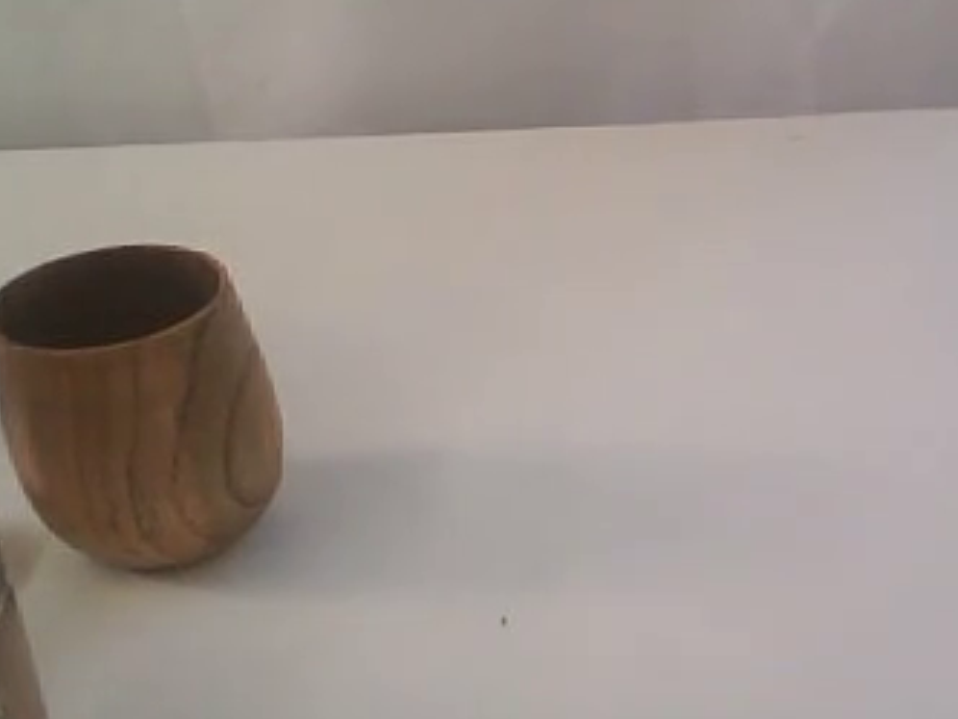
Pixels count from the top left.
estimated width of the wooden cup	7.2 centimeters
the wooden cup camera depth	38.0 centimeters
